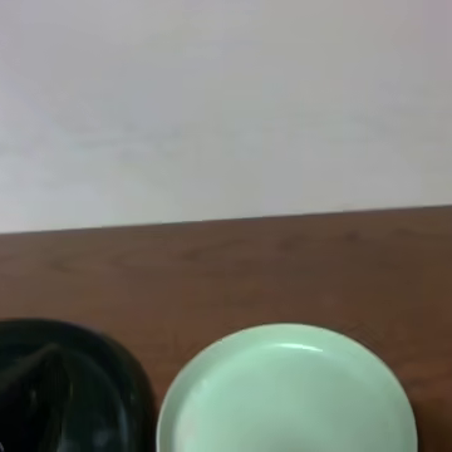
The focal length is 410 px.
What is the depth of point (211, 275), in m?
0.51
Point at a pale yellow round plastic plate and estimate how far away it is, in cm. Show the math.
Pixel: (285, 389)
Edges: (171, 387), (401, 387)
Size in the image = 401 - 171 = 230 px
Physical size ≈ 18.0 cm
Depth = focal length × physical size / size in the image = 410 × 18.0 / 230 = 32.1 cm
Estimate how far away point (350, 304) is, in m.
0.44
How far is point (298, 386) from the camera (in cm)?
34.1
